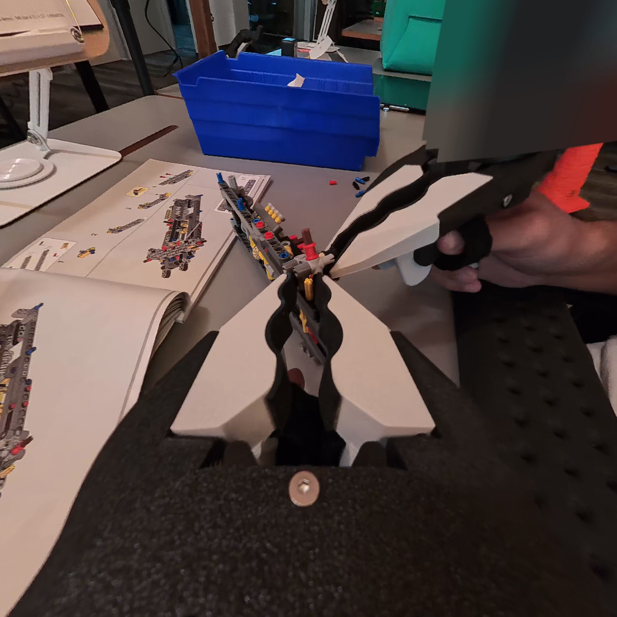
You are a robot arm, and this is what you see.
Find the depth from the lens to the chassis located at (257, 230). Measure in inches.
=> 7.5 inches
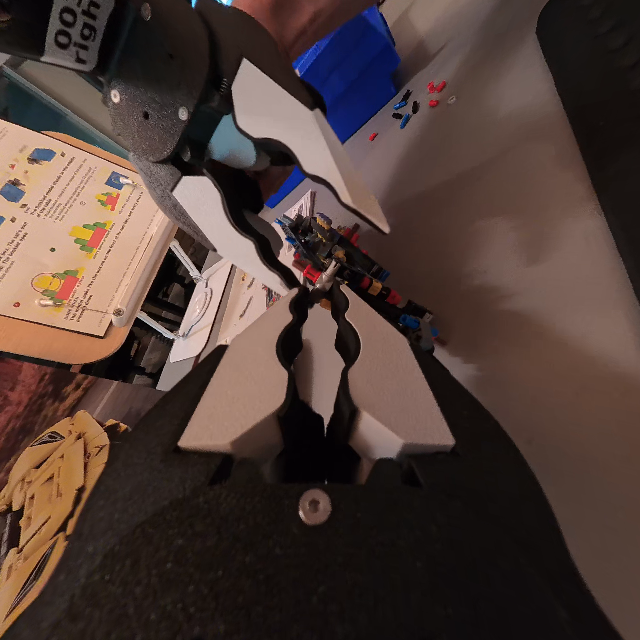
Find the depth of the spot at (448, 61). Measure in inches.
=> 12.1 inches
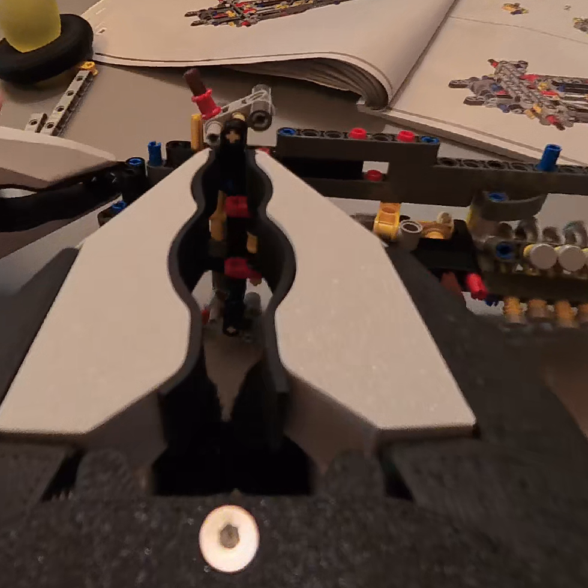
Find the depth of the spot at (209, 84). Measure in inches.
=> 11.9 inches
